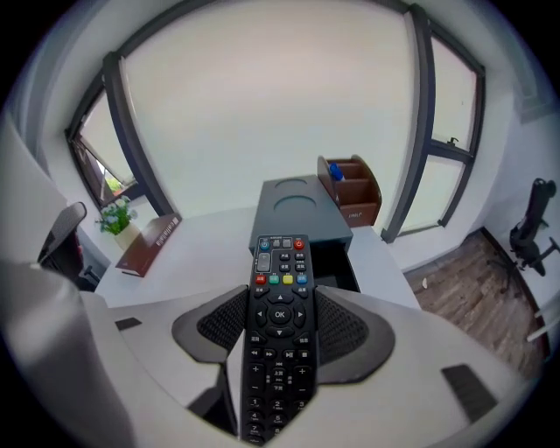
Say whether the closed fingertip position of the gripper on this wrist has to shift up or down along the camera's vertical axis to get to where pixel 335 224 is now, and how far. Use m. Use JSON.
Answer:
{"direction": "up", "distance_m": 0.050}

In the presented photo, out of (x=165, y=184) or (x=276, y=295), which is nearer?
(x=276, y=295)

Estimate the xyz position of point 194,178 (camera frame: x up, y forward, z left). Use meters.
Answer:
(0.254, 0.669, 0.512)

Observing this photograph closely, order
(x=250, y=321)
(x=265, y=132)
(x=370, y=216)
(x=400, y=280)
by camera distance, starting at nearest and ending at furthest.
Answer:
(x=250, y=321) → (x=400, y=280) → (x=370, y=216) → (x=265, y=132)

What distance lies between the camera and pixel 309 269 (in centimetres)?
10.0

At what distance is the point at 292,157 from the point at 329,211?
0.527 m

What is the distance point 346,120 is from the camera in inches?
20.38

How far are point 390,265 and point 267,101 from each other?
72.4cm

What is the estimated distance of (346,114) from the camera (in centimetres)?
49.8

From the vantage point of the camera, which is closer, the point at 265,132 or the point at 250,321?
the point at 250,321

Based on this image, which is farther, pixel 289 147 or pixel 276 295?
pixel 289 147

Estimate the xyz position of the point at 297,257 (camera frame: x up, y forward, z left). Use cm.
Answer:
(-2.8, 10.3, -1.2)

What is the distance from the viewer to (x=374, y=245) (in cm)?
23.4

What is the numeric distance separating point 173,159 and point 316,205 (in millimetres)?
824

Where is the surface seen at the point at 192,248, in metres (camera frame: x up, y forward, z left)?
(-0.066, 0.298, 0.229)

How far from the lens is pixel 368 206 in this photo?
236 mm

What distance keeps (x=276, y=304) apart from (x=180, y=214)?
1.041 m

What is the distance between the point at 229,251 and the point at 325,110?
0.703 meters

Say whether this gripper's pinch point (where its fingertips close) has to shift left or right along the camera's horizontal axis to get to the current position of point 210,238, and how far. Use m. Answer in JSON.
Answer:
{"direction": "left", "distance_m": 0.181}

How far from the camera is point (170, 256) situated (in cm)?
28.2

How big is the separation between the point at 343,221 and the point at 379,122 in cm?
74.5

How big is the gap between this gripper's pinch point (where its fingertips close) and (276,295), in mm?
20

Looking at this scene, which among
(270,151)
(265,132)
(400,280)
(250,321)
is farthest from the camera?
(270,151)

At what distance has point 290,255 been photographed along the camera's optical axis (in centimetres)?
10.4

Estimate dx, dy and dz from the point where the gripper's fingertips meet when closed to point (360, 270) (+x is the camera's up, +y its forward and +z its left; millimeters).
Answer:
(-30, 93, -141)

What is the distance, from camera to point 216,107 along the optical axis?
45.6 centimetres

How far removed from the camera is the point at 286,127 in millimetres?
544
